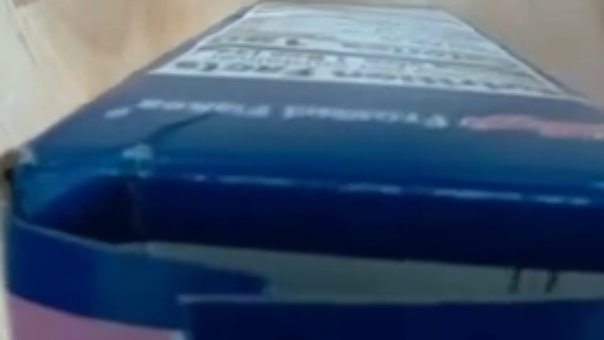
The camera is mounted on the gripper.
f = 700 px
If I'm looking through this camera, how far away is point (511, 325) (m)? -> I'd say 0.043 m.
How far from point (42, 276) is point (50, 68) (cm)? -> About 12.3 cm, straight-line.
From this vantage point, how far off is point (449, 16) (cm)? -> Approximately 14.6 cm.
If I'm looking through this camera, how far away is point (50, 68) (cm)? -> I'd say 15.7 cm.
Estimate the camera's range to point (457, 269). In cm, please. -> 4.6 cm from the camera.
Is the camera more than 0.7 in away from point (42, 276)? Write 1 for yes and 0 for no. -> 1
